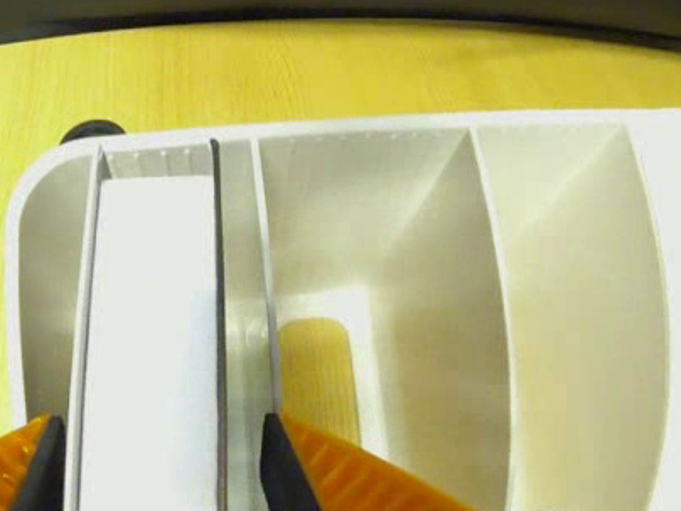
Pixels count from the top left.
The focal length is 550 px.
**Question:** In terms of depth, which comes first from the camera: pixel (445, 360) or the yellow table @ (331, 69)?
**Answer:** pixel (445, 360)

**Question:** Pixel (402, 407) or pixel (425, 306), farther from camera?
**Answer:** pixel (402, 407)

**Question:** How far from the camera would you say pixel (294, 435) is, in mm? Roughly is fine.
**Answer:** 133 mm

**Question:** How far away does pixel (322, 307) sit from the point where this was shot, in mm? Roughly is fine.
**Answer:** 352 mm

